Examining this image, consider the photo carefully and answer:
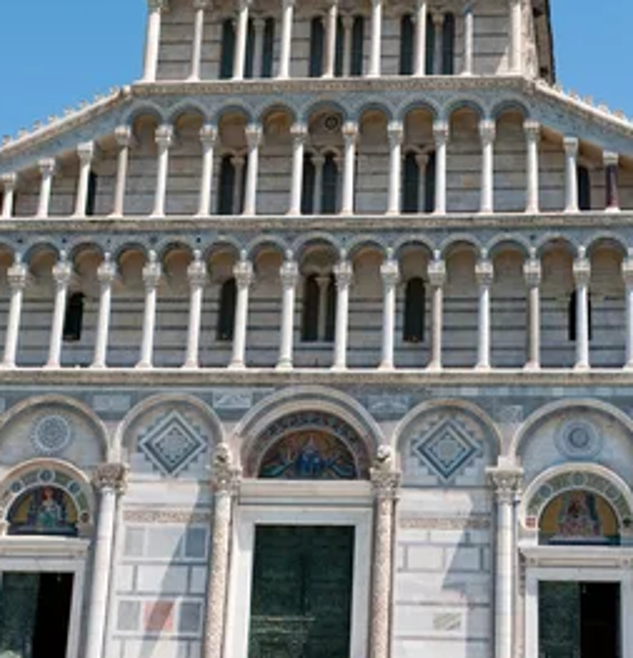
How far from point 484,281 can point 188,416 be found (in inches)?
295

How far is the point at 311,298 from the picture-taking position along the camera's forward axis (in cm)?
3626

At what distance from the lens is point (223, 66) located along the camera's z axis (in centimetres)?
3811

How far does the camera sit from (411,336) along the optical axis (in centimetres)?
3567

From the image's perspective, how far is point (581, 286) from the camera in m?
34.0

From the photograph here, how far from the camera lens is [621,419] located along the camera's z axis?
109 ft

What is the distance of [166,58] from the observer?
38.2m

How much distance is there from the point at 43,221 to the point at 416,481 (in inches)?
432

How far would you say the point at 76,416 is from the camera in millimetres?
35712

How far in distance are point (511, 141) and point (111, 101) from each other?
9.90 metres

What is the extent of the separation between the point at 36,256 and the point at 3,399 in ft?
11.4

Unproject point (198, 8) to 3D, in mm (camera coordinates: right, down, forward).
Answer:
(-3003, -8131, 37828)

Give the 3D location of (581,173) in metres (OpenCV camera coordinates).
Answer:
(6.37, -3.71, 35.57)

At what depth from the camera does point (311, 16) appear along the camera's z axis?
37.7 m

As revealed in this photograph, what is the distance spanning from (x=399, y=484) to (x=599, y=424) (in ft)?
15.3

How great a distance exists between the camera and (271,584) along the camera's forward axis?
3467cm

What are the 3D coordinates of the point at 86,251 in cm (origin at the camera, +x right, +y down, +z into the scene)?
(-553, -189, 3656)

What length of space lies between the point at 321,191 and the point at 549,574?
1065cm
